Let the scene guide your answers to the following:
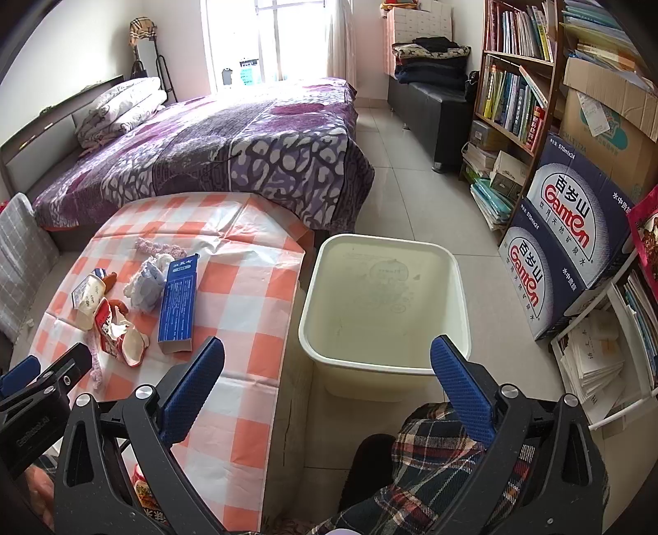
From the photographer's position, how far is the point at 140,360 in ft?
0.883

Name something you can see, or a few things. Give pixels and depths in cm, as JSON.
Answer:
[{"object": "cream bin", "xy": [386, 296], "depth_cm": 50.7}]

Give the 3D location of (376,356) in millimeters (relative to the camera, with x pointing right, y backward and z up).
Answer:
(101, -513, -186)

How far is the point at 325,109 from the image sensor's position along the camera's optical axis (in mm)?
696

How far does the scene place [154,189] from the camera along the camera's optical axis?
0.580 m

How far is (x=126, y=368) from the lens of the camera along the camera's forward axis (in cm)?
26.0

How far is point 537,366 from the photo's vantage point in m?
0.477

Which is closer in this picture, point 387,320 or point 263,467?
point 263,467

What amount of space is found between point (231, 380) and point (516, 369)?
0.656 meters

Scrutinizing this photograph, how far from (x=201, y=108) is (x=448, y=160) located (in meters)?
1.327

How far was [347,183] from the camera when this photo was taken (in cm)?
57.3

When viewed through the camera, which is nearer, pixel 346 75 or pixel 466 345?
pixel 466 345

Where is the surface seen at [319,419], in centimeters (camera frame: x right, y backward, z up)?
(-2.1, -45.9, -31.2)

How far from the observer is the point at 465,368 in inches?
3.16

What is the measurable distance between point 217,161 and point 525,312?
95.2 centimetres

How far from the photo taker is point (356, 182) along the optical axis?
0.592m

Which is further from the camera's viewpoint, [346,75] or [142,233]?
[346,75]

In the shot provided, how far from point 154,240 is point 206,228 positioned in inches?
4.80
